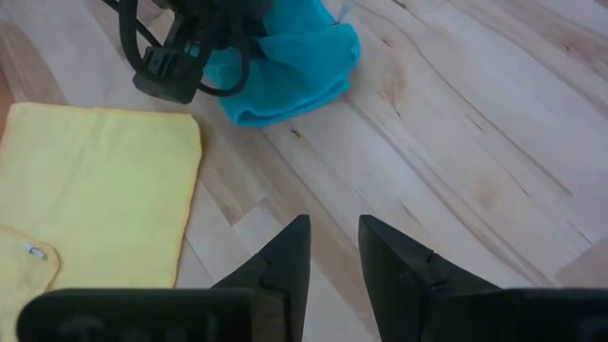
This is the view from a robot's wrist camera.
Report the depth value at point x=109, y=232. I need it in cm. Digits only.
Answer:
31.8
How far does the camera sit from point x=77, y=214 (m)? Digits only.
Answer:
0.334
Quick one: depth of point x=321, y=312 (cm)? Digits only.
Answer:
25.2
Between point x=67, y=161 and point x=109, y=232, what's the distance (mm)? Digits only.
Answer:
108
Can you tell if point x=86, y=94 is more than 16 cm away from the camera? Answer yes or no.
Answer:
Yes.
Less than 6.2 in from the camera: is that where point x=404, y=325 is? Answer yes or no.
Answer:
Yes.
